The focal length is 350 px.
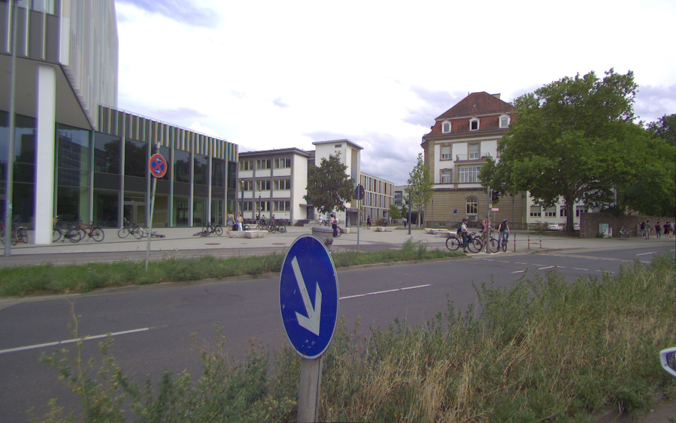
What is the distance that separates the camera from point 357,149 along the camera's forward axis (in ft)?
191

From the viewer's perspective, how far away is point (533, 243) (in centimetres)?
2148

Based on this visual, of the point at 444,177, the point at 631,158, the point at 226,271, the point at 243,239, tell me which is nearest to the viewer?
the point at 226,271

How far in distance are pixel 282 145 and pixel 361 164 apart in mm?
14004

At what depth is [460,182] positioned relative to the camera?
5413cm

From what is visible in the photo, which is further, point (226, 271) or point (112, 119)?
point (112, 119)

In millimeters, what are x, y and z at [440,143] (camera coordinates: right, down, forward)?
(16937, -11506, 58860)

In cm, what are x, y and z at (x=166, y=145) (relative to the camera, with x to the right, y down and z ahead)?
(-1751, -667, 3484)

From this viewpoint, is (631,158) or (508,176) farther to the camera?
(508,176)

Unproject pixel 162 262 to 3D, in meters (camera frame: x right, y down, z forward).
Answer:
(-4.43, 1.16, 8.65)

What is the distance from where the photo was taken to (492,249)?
18012 millimetres

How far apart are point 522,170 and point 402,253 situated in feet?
85.2

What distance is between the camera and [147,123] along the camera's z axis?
32.9m

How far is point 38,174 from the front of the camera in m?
16.1

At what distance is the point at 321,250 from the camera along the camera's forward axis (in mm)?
12874

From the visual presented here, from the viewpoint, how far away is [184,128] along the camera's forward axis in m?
36.9

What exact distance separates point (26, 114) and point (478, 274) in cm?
3143

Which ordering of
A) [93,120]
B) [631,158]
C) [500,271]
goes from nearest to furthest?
[500,271] → [93,120] → [631,158]

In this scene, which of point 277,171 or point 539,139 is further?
point 277,171

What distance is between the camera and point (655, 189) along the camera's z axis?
109ft

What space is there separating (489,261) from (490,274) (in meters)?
3.54

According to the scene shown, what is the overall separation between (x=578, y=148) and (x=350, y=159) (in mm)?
31940

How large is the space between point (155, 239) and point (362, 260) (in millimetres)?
11698
